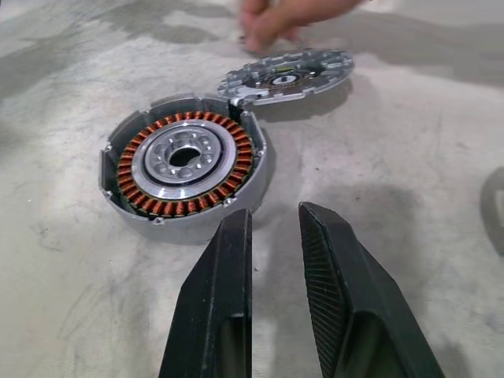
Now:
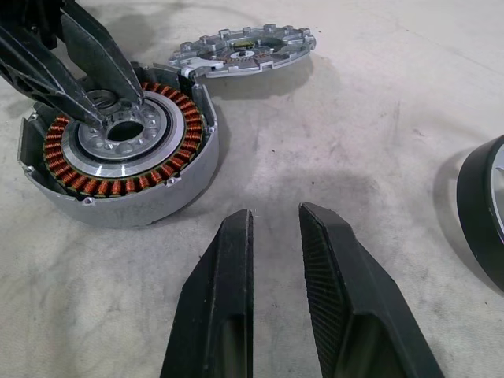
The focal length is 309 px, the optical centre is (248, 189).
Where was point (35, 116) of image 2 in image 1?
[109, 148]
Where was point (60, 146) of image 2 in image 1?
[130, 172]
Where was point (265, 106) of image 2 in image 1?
[308, 127]
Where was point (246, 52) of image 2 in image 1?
[288, 77]
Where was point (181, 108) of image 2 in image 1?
[232, 133]
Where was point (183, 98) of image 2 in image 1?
[233, 124]
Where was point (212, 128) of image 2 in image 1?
[261, 152]
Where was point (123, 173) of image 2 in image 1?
[185, 195]
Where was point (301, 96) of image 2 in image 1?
[342, 115]
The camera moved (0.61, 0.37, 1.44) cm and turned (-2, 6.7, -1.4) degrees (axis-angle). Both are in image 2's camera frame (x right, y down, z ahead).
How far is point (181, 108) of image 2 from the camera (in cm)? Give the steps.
In image 1: (232, 133)
Lens distortion: small
With the camera's turn undone = (232, 133) rotated by (2, -6.7, 1.4) degrees = (197, 120)
Shift in x = 197 − 181 = 16 px
Pixels from centre = 197 − 248 = -51 px
Depth = (focal length × move right − pixels from centre × move ahead) / shift = (309 × 0.61 − (-51) × 1.44) / 16 = (188.49 − (-73.44)) / 16 = 261.93 / 16 = 16.4 cm
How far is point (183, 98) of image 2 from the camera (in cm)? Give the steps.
In image 1: (233, 124)
Lens distortion: small
With the camera's turn undone = (233, 124) rotated by (2, -6.7, 1.4) degrees = (198, 111)
Shift in x = 198 − 183 = 15 px
Pixels from centre = 198 − 248 = -50 px
Depth = (focal length × move right − pixels from centre × move ahead) / shift = (309 × 0.61 − (-50) × 1.44) / 15 = (188.49 − (-72)) / 15 = 260.49 / 15 = 17.4 cm
